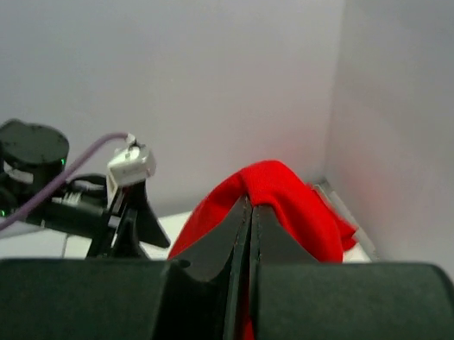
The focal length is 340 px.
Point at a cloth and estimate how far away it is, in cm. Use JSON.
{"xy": [270, 184], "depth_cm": 13.5}
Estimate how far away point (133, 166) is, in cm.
37.2
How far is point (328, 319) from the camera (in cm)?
3.0
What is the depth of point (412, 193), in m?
0.677
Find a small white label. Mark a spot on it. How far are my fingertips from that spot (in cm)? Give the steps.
Where the fingertips would meet: pixel (255, 200), depth ~ 14.9 cm
Small white label: pixel (19, 175), depth ~ 33.2 cm
Ahead = object depth - fingertip depth = 33.2 - 14.9 = 18.3 cm
Right of the fingertips ~ -24.3 cm
Down from the fingertips ~ -0.4 cm
Straight-line distance = sqrt(ahead**2 + right**2 + down**2) = sqrt(18.3**2 + (-24.3)**2 + (-0.4)**2) = 30.4 cm
